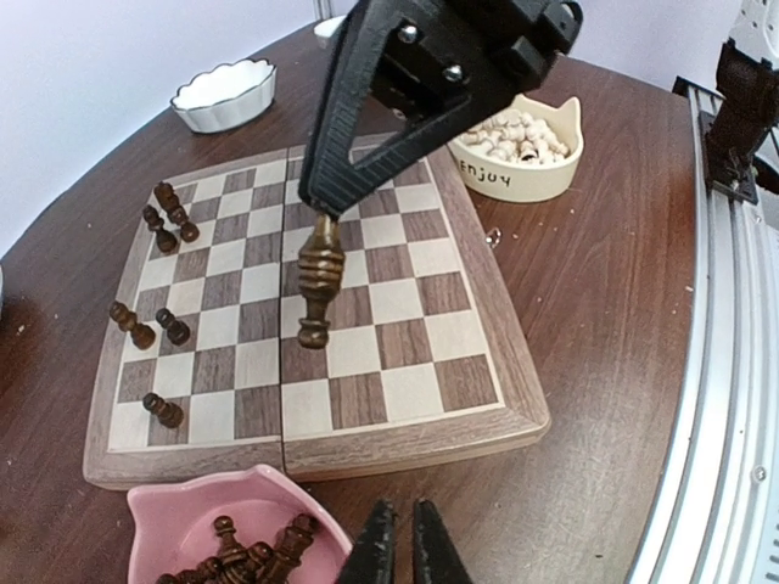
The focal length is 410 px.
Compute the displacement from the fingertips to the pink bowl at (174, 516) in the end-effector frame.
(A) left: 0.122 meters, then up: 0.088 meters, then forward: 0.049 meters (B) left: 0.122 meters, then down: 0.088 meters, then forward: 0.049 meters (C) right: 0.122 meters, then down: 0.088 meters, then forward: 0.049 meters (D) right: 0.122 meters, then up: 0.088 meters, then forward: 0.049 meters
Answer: (B)
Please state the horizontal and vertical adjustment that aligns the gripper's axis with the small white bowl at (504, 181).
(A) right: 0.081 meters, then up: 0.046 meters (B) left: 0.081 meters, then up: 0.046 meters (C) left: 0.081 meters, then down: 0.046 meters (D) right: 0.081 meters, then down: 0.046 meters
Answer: (A)
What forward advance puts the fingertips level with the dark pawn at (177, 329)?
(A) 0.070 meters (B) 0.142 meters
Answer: (B)
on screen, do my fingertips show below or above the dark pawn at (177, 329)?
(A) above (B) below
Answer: (B)
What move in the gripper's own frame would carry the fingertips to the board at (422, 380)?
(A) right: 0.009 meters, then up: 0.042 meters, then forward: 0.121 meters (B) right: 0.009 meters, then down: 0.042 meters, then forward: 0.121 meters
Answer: (B)
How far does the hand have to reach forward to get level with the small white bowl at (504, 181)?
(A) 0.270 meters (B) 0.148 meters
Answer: (A)
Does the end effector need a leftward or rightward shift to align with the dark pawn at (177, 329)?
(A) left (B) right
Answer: (A)
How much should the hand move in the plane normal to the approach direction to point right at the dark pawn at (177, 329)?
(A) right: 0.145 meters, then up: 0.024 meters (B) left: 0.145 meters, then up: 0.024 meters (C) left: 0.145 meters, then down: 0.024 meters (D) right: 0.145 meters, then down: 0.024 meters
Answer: (C)
